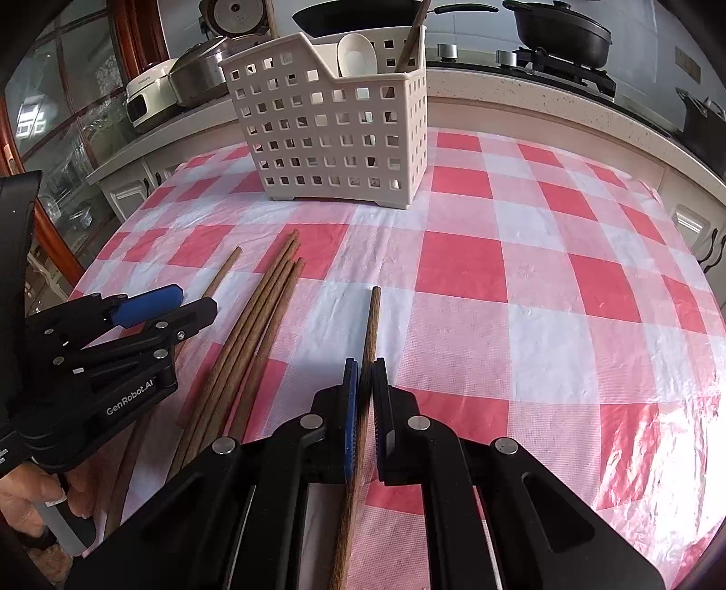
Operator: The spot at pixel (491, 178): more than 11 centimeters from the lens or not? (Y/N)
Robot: Y
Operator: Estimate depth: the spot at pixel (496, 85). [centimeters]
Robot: Somewhere near 24.8 centimeters.
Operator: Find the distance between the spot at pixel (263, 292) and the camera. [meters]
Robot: Its depth is about 0.171 meters.
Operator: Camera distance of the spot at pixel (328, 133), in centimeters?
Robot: Looks like 17.7 centimeters.
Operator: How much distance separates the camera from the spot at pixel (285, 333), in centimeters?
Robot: It's roughly 15.4 centimeters from the lens.
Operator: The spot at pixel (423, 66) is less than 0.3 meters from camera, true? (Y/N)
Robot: Y
